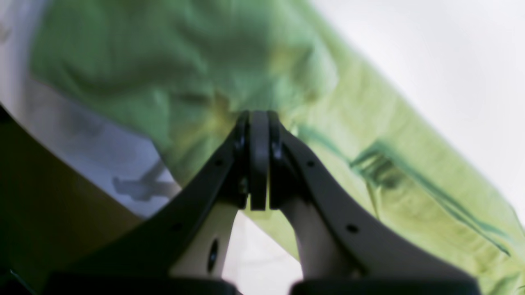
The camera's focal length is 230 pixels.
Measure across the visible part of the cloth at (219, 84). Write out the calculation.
True span ≈ 35.6 cm
Opposite edges: (43, 22), (483, 178)
Span in pixels = sqrt((483 - 43)^2 + (178 - 22)^2) = 467 px
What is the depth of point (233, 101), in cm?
16.4
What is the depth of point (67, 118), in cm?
17.8
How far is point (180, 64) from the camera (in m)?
0.154
